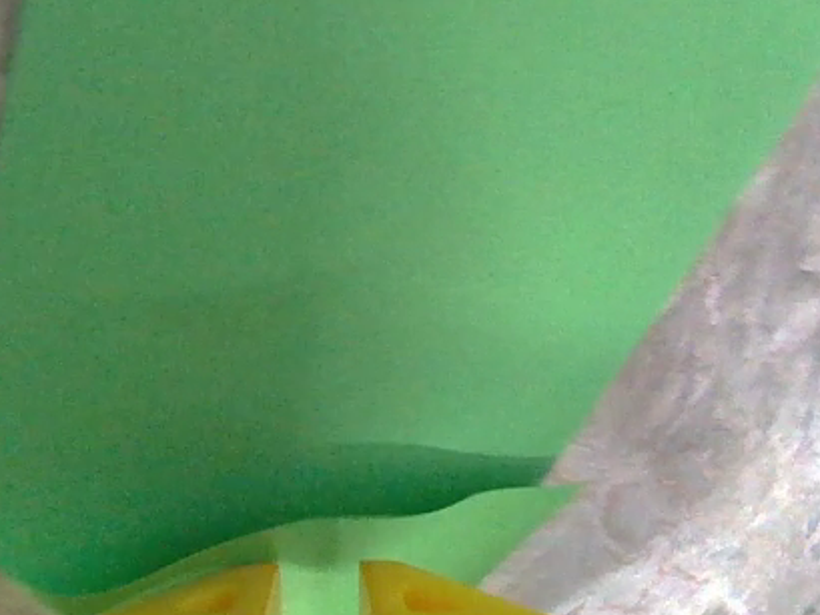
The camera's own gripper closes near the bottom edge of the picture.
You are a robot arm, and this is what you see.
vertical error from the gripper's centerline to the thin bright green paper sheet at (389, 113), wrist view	0.057 metres up
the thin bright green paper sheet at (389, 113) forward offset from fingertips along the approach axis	0.006 metres
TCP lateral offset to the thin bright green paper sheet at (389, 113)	0.007 metres to the right
